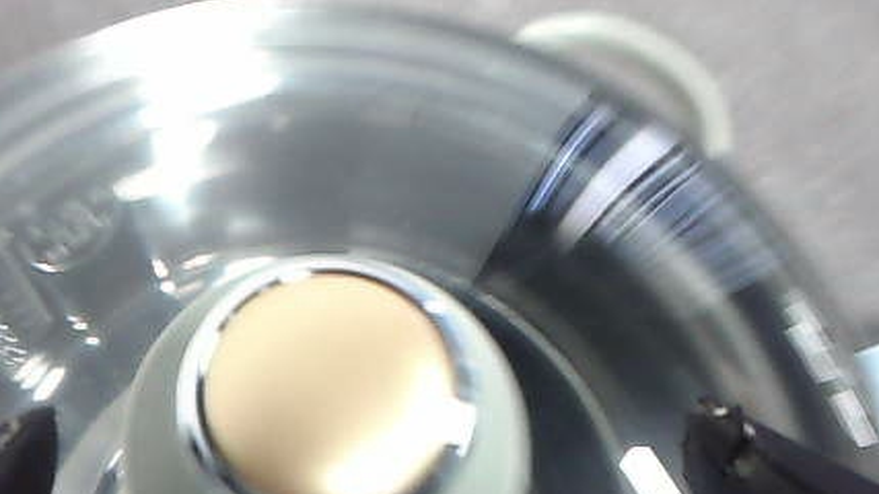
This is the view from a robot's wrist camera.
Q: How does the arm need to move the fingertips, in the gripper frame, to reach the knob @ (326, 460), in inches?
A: left: 0.3, down: 0.4, forward: 0.3
